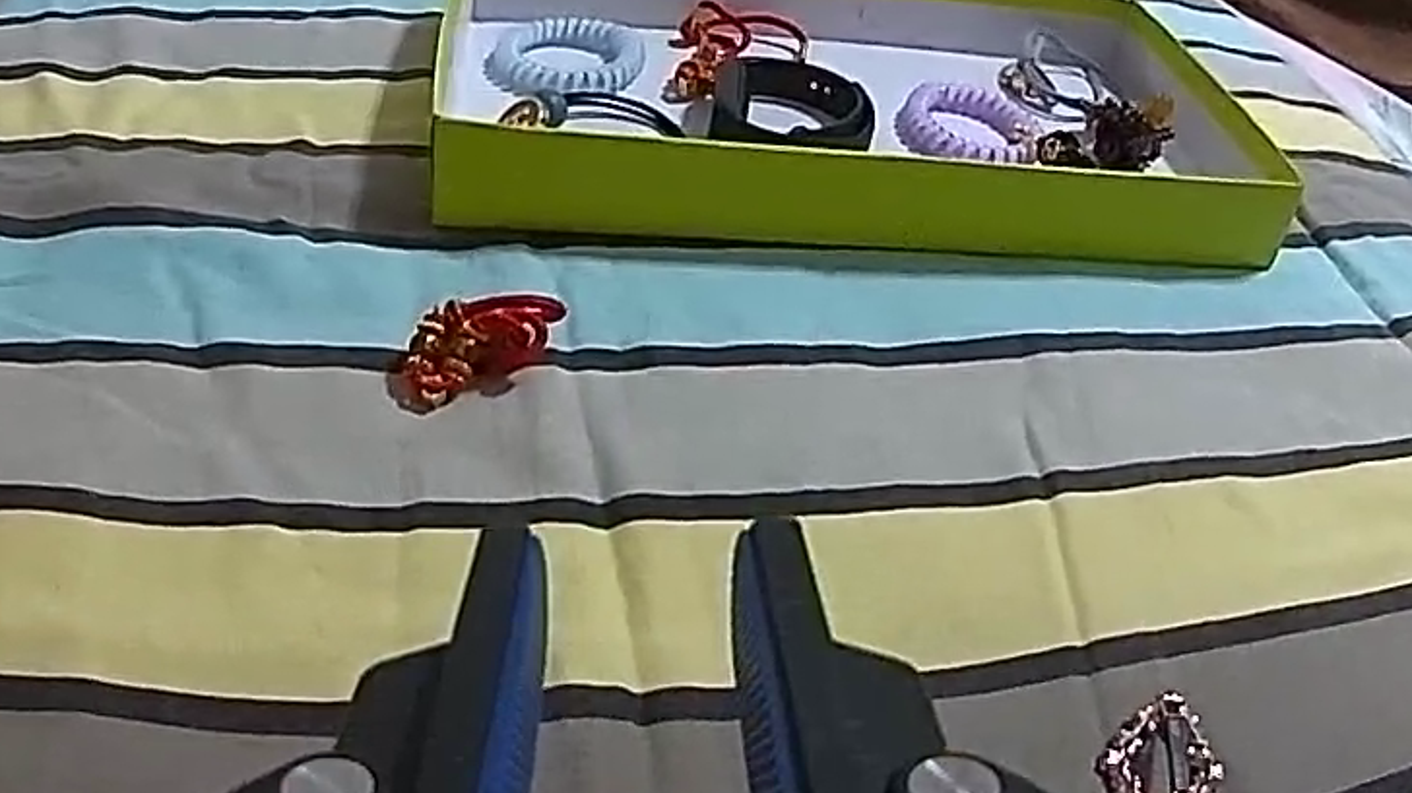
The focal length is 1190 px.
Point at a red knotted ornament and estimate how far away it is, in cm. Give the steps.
Location: (478, 348)
Opposite edges: (396, 370), (565, 312)
Span in the image = sqrt((565 - 396)^2 + (370 - 312)^2) = 179 px
Actual span ≈ 4.3 cm
Distance = focal length * actual span / span in the image = 1190 * 4.3 / 179 = 28.6 cm
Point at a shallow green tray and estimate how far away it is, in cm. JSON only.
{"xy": [856, 222], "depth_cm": 33.8}
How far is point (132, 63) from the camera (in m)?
0.400
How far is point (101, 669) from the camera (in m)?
0.202
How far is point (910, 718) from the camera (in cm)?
8.7
